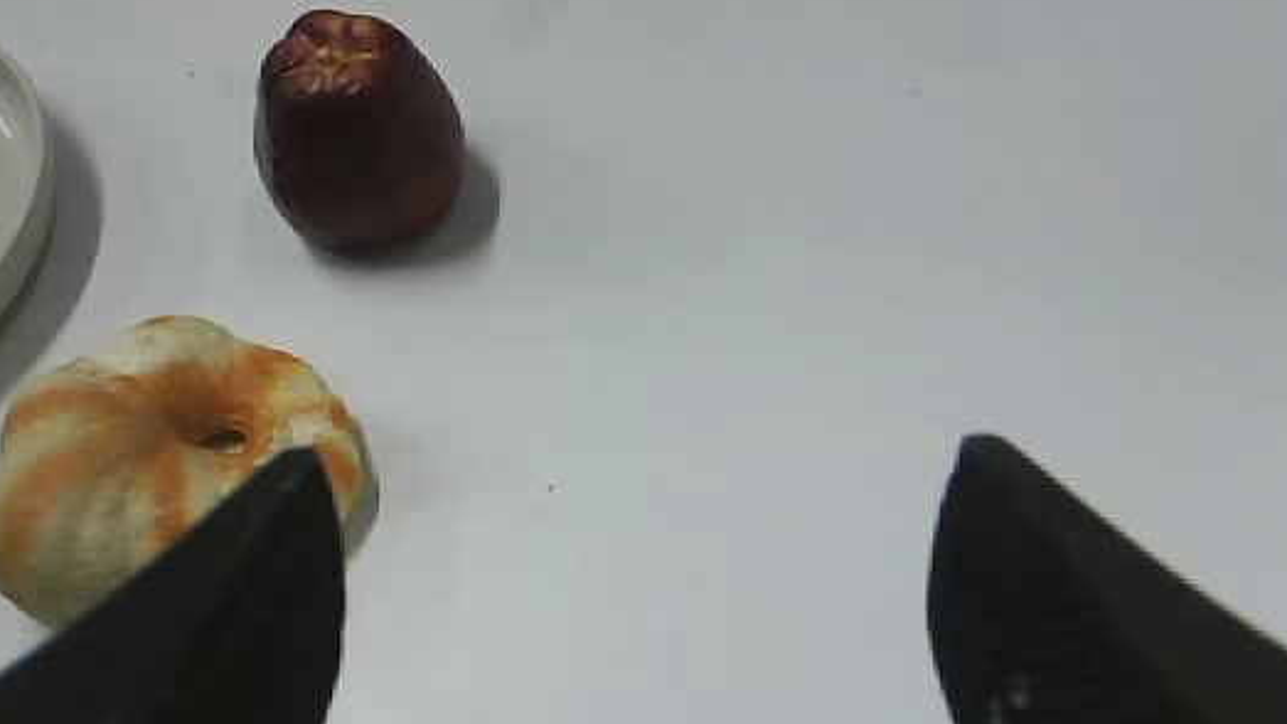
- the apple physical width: 69 millimetres
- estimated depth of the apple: 385 millimetres
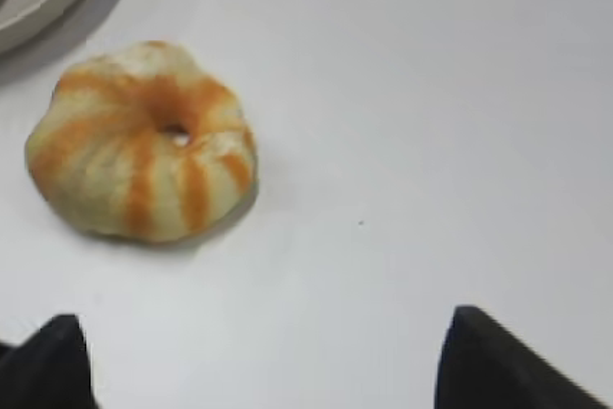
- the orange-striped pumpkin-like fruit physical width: 105 millimetres
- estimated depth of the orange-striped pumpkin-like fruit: 320 millimetres
